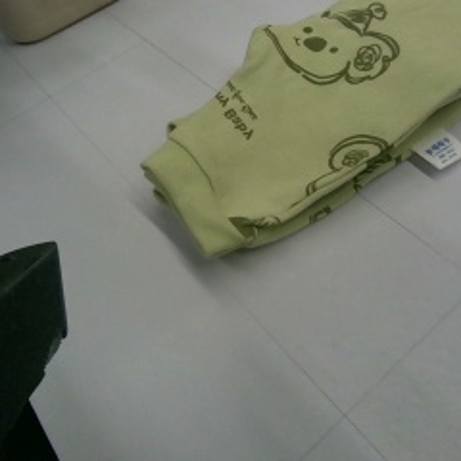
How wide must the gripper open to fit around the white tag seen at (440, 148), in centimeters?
Just about 2.1cm.
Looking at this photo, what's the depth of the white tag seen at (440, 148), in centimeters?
23.7cm or so.
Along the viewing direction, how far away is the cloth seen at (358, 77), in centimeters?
24.6cm from the camera.
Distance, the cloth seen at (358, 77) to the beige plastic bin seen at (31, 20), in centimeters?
Approximately 27.8cm.
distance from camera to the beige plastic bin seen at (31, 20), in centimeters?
34.9cm, roughly.
